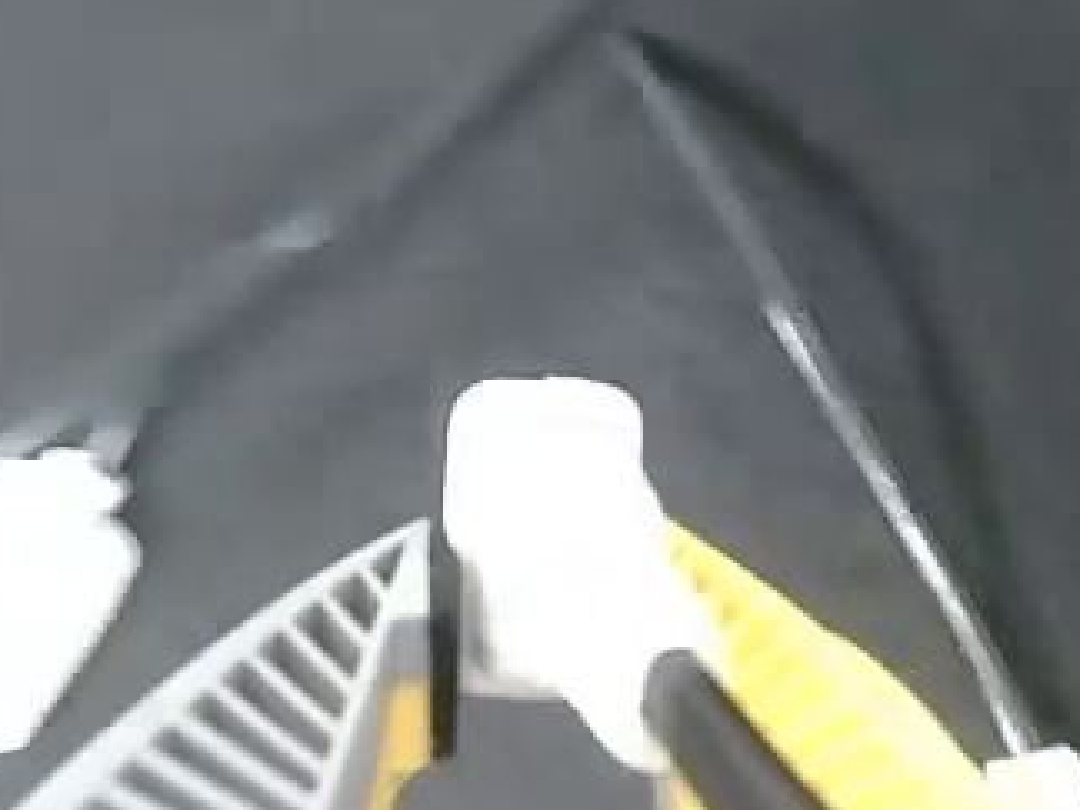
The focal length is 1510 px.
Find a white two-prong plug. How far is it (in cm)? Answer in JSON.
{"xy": [541, 465], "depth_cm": 12.9}
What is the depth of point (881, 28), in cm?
23.7
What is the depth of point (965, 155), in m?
0.229
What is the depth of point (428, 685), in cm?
12.1
